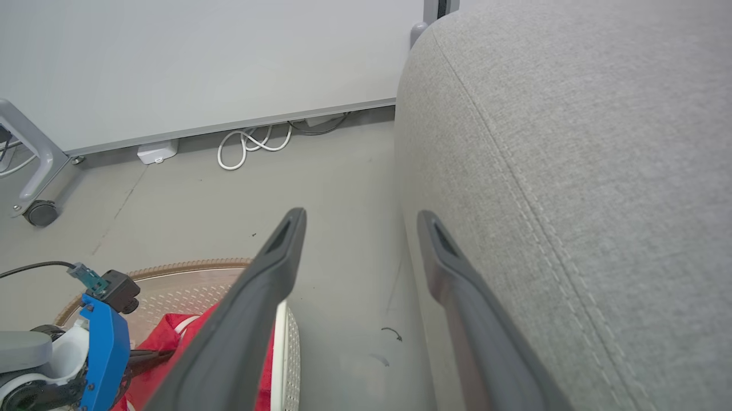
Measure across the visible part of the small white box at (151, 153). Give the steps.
Actual size ≈ 9.8 cm
Opposite edges: (138, 156), (176, 149)
Apparent size = √((176 - 138)² + (156 - 149)²) = 39 px
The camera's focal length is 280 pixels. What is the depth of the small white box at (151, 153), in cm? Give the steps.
Depth = focal length × actual size / apparent size = 280 × 9.8 / 39 = 70.4 cm
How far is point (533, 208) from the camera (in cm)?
14.0
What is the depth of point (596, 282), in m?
0.110
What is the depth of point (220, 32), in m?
0.538
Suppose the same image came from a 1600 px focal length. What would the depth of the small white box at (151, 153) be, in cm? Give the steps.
Depth = focal length × actual size / apparent size = 1600 × 9.8 / 39 = 402.1 cm
